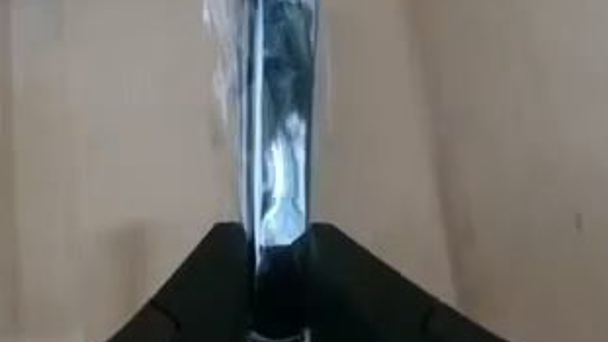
In camera coordinates, the spot at pixel (302, 206) has a depth of 11 centimetres.
When the spot at pixel (0, 114) and the spot at pixel (434, 100) are compared by camera distance, the farther is the spot at pixel (0, 114).
The depth of the spot at pixel (268, 85) is 11 centimetres.
